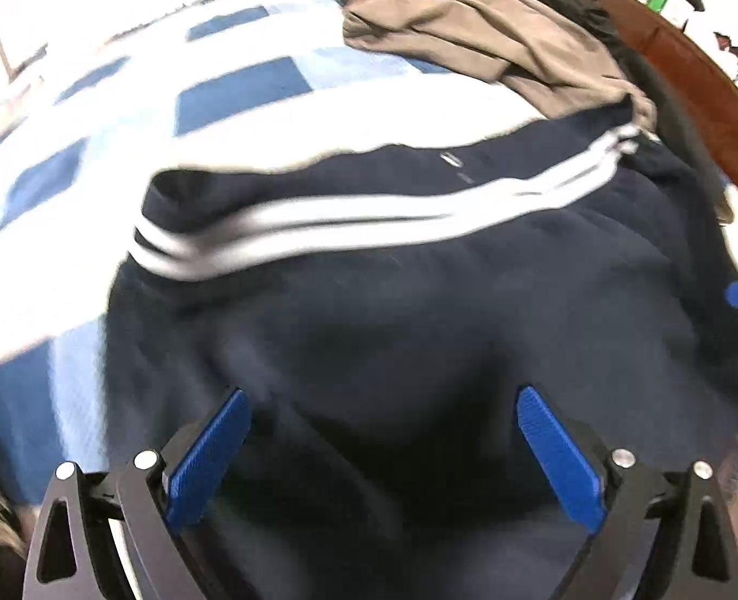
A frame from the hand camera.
the point at (174, 347) camera range = 0.16 meters.
the point at (213, 85) camera distance = 0.31 meters.
viewer distance to the point at (206, 156) = 0.25 meters.
more distant: the point at (326, 428) or the point at (275, 156) = The point at (275, 156).
camera range to the point at (232, 74) = 0.32 meters.
the point at (175, 142) camera range = 0.26 meters.
